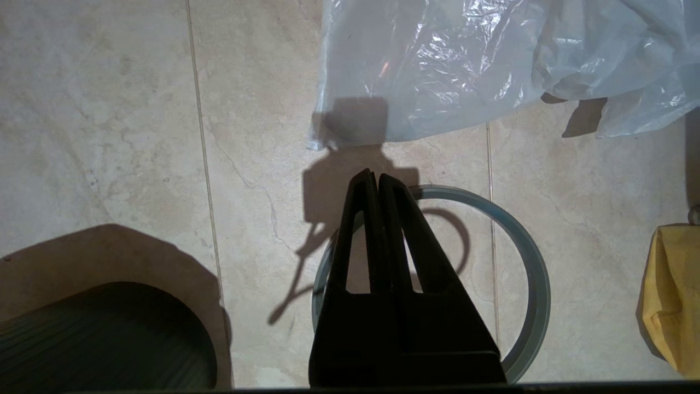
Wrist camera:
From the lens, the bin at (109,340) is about 27.8 cm away.
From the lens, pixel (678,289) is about 36.3 cm away.
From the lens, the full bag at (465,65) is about 29.6 cm away.
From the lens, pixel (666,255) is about 37.2 cm away.
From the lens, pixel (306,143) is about 37.0 cm away.
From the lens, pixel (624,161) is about 37.2 cm away.
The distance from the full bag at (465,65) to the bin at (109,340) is 36.4 cm.
